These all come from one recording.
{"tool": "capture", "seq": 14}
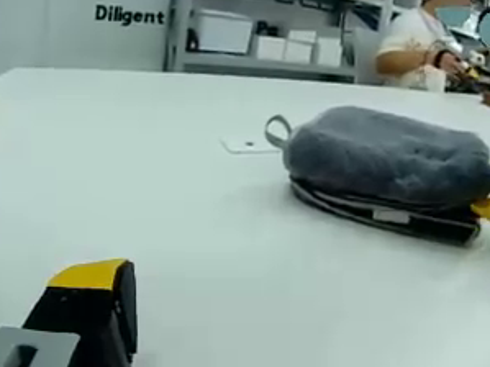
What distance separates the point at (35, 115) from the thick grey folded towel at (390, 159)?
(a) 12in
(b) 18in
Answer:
b
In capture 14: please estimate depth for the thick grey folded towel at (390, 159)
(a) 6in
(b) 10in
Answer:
b
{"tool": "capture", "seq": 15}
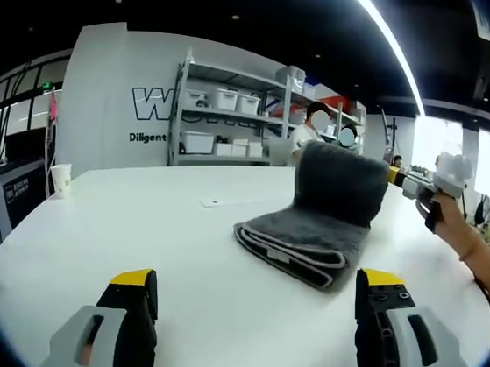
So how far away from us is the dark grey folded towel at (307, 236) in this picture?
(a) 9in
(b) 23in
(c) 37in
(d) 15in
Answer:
a
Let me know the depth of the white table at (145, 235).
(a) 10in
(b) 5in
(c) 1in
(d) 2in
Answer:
a
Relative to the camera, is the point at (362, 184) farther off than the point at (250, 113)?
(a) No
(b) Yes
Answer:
a
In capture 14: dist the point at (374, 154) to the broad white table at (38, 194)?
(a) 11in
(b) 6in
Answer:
a
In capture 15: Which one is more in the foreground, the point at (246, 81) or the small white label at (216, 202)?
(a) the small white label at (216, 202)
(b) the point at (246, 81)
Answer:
a
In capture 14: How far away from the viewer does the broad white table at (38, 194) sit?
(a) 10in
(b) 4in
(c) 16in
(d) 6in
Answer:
a
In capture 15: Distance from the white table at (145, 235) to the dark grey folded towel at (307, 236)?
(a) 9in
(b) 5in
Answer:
a
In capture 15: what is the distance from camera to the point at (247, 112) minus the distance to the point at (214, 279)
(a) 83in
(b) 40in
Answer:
a
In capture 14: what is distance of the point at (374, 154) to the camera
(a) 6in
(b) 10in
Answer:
b
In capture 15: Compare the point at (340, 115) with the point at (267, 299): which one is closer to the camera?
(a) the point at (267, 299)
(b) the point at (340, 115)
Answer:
a
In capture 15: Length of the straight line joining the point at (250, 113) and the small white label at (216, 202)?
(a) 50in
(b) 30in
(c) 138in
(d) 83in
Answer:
d
